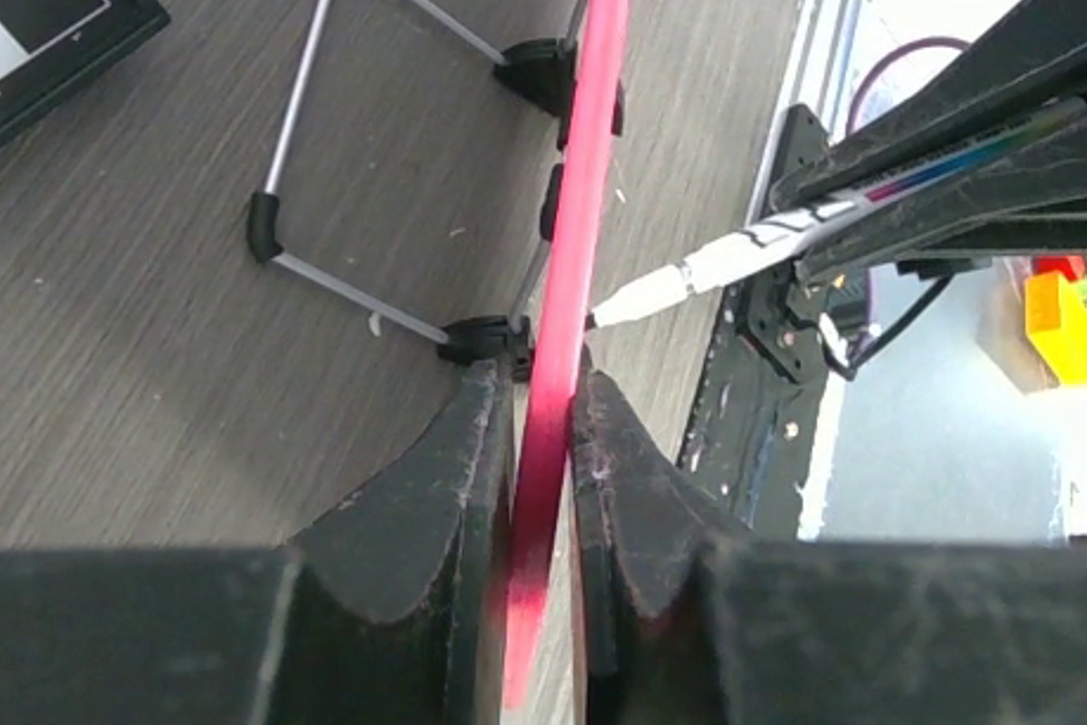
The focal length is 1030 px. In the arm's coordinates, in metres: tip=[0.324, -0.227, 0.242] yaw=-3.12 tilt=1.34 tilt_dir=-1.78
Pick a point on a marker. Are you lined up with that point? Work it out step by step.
Marker: at (785, 233)
Where the gripper would land, going straight down: (11, 526)
Offset right in the picture ~ 0.083 m
Offset up in the picture ~ 0.051 m
Picture right, in the arm's axes = (cos(yaw), sin(yaw)) = (cos(-3.12), sin(-3.12)) = (-1.000, -0.022)
Picture up, in the arm's axes = (-sin(yaw), cos(yaw)) = (0.022, -1.000)
Move = offset right * picture right + offset up * picture up = 0.083 * (-1.000, -0.022) + 0.051 * (0.022, -1.000) = (-0.082, -0.053) m
Goal = tip + move = (0.324, -0.227) + (-0.082, -0.053) = (0.242, -0.280) m
Length of the move = sqrt((-0.082)**2 + (-0.053)**2) = 0.098 m
Lined up (within 0.02 m)? 0.098 >= 0.02, so no
